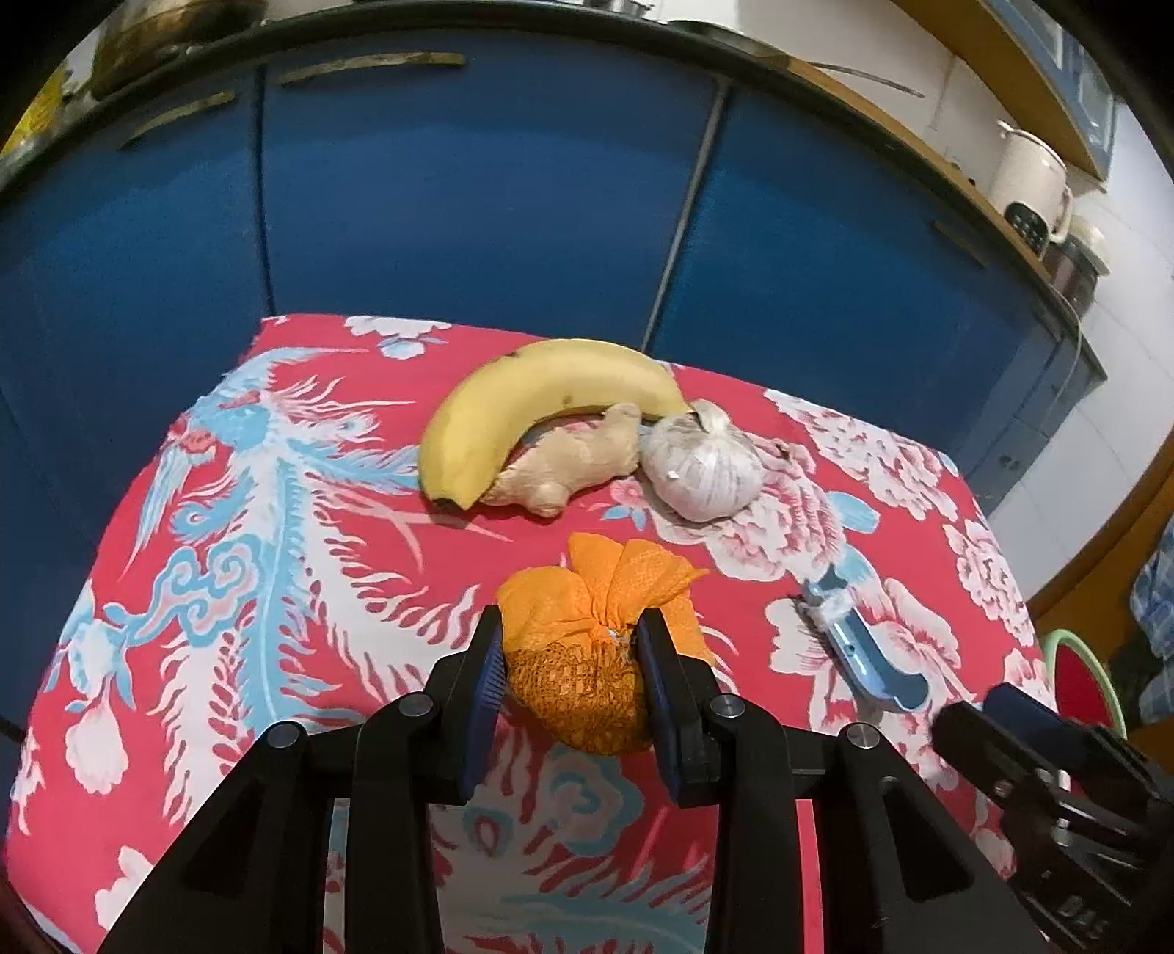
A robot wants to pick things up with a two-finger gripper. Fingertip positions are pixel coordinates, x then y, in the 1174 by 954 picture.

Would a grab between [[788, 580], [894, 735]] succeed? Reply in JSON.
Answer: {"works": true}

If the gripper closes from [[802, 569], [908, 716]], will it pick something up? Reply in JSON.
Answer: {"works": true}

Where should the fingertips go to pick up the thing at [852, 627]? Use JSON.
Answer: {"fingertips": [[816, 563], [892, 743]]}

